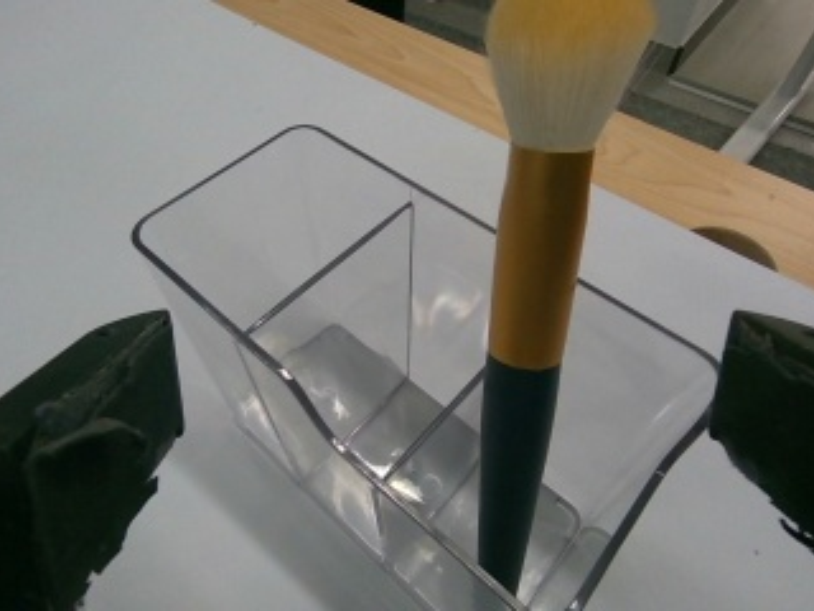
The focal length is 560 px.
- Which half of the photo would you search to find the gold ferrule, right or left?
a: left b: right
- b
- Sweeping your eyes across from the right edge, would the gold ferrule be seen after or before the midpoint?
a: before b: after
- a
